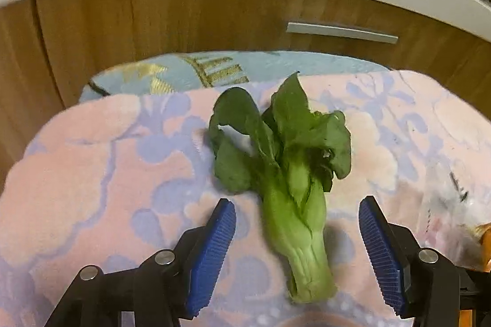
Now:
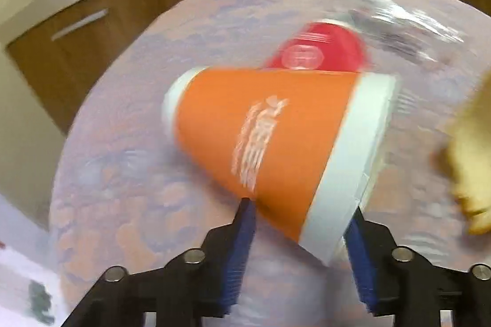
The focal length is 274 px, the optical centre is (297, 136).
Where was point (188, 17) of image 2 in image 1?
[77, 210]
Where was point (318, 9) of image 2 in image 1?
hidden
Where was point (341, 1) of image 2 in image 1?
[412, 189]
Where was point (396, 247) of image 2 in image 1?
on the gripper
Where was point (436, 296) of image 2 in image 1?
on the gripper
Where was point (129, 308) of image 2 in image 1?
on the gripper
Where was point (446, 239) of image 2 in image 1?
out of view
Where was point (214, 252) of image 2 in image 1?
on the gripper
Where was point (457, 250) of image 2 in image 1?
out of view
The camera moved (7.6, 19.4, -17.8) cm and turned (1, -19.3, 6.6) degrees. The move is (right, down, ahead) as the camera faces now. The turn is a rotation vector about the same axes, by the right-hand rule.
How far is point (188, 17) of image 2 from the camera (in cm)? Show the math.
In image 1: (77, 210)
Lens distortion: too large to triangulate
Depth ≈ 29.7 cm
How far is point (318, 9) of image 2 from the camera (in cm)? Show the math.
In image 1: hidden, so can't triangulate
Depth ≈ 29.5 cm
